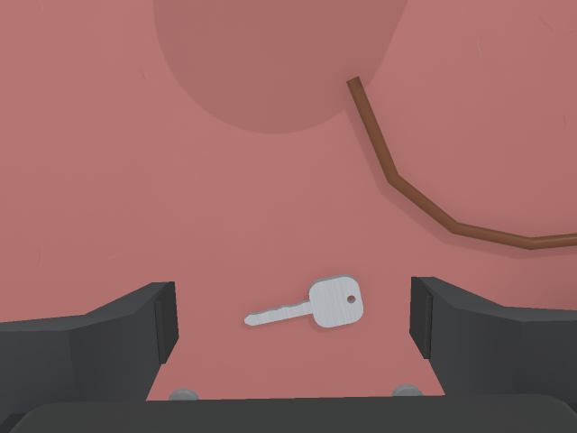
Next: point column 361, row 346 or point column 107, row 16, which is closer to the camera? -> point column 107, row 16
What's the range from the camera to the key at column 320, row 304 in cm? -> 21.2
camera to point column 270, row 376 distance pls
(in cm) -> 22.6
